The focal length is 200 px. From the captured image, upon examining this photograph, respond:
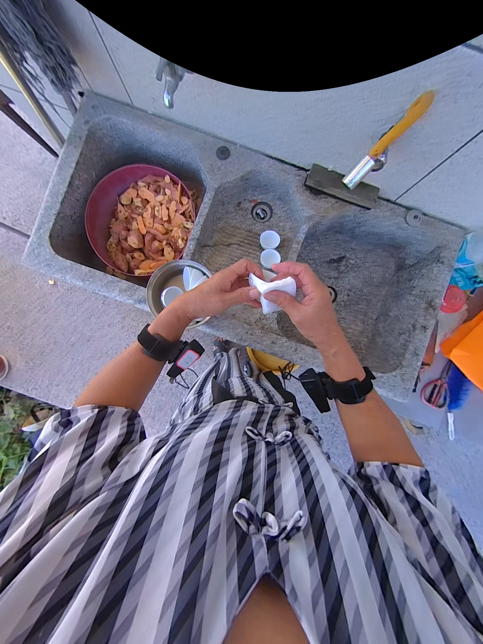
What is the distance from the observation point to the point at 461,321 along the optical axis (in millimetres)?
724

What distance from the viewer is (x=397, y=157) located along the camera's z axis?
1.559 ft

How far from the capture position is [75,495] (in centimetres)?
16.7

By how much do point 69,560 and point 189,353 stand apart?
0.231 meters

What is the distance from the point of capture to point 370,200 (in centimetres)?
56.1

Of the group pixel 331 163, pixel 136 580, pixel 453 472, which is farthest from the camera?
pixel 453 472

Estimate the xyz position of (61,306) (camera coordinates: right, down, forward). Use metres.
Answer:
(-1.202, -0.100, 1.359)

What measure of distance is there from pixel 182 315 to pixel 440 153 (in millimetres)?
643

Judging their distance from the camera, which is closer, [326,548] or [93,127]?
[326,548]

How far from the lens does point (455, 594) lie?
6.23 inches

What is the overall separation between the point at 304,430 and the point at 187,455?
242 millimetres

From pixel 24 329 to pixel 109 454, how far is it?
1.743 meters

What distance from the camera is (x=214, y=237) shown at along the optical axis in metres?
0.660

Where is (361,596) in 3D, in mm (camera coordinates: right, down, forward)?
(75, 172, 128)

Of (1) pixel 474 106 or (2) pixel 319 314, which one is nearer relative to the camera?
(2) pixel 319 314

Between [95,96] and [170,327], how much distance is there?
74.5 centimetres

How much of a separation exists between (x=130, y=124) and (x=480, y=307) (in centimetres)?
128.2

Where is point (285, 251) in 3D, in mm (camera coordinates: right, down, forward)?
(146, -233, 669)

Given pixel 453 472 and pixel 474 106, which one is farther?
pixel 453 472

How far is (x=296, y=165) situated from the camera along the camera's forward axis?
592 mm

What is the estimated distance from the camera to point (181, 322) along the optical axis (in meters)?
0.321

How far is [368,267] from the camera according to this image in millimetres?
783

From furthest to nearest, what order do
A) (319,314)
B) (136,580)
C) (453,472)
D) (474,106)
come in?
(453,472) → (474,106) → (319,314) → (136,580)
